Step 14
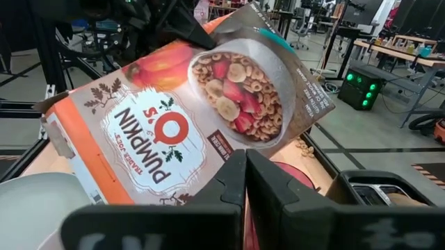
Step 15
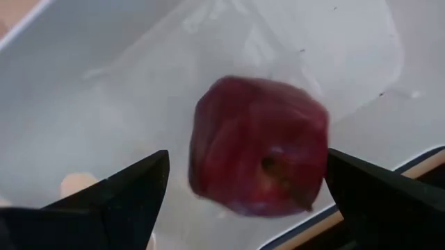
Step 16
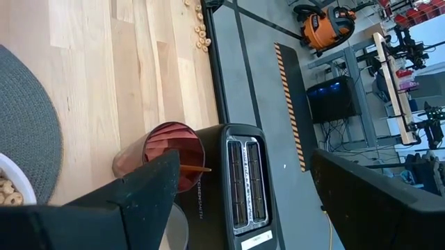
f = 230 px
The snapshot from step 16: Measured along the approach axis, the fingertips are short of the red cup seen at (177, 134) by 19.3 cm.
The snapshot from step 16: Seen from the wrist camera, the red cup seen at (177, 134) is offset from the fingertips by 7.3 cm to the left.
